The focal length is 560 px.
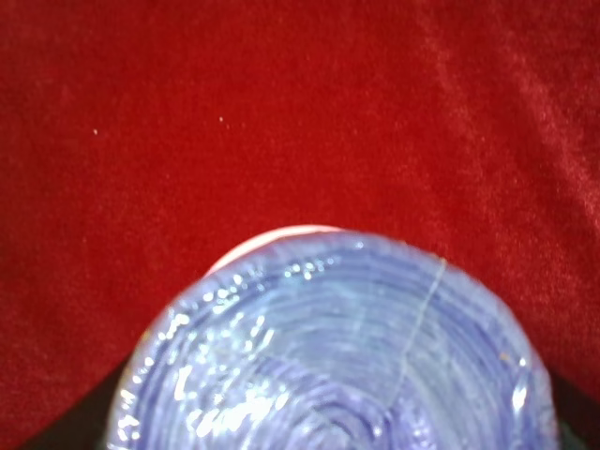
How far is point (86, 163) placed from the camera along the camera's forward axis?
0.230 m

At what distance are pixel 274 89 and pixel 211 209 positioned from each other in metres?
0.055

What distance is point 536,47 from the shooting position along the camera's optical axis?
23.4 cm

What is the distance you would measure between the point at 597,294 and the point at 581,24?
0.364 ft

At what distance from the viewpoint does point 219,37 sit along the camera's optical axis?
0.232m

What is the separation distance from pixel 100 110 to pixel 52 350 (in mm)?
98

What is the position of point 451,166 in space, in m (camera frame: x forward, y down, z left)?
(0.232, -0.026, -0.063)

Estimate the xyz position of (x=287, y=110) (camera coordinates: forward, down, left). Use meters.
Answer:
(0.232, -0.049, 0.004)

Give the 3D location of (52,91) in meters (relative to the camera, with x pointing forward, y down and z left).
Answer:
(0.230, -0.055, 0.099)

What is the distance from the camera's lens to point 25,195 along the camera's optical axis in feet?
0.752

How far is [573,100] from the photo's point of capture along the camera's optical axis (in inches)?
9.20

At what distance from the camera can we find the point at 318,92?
0.761 ft

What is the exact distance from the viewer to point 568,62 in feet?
0.768

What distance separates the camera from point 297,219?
0.757 feet

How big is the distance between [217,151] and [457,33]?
11.0 centimetres

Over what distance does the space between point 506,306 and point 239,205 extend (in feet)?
0.375

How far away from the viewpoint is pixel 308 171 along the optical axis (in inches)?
9.11

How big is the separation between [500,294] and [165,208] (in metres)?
0.141
